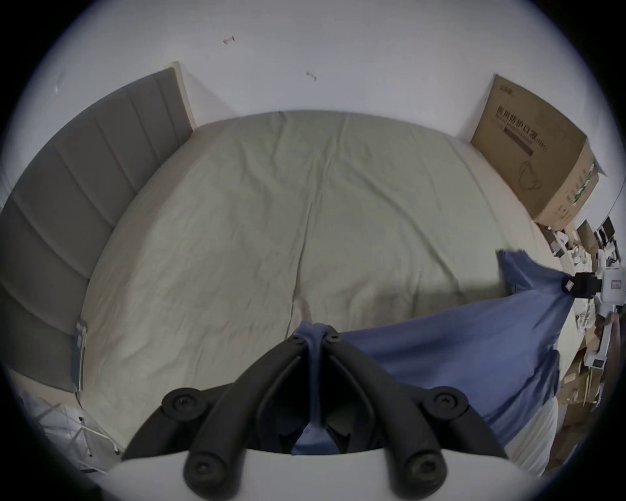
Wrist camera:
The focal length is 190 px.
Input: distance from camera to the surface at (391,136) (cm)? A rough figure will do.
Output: 53cm
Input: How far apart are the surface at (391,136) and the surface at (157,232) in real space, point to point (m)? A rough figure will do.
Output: 0.74m
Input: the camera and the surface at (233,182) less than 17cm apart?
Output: No
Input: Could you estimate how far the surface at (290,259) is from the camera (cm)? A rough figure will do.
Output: 27cm
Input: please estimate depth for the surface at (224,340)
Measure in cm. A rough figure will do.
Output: 21cm
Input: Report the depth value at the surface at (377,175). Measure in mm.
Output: 391mm
